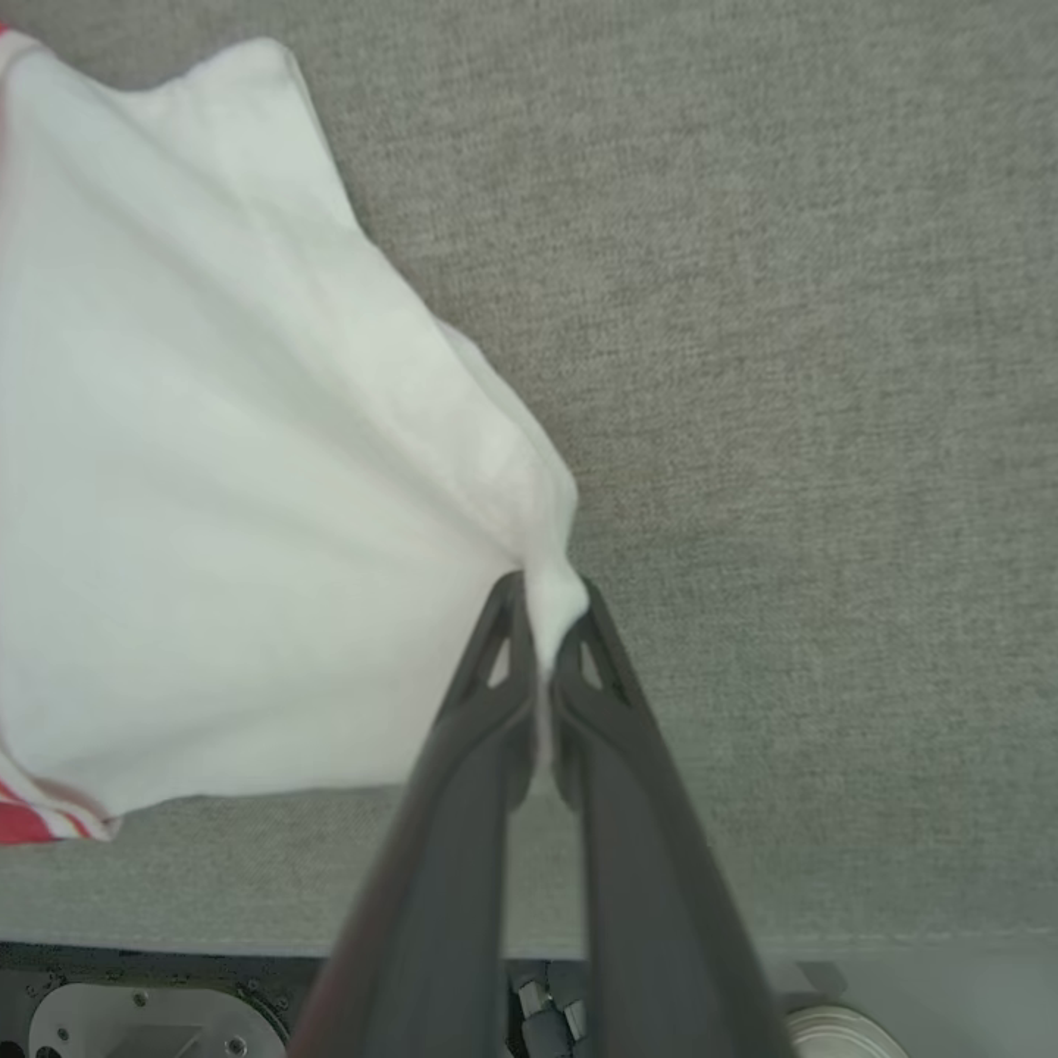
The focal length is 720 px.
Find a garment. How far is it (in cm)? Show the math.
Location: (71, 487)
Edge pixels: (80, 78), (80, 835)
Span in pixels = 835 - 78 = 757 px
Actual span ~ 15.3 cm
Depth = focal length * actual span / span in pixels = 720 * 15.3 / 757 = 14.6 cm
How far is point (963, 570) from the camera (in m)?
0.12
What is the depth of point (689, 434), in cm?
12.5
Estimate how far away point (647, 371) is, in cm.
12.5
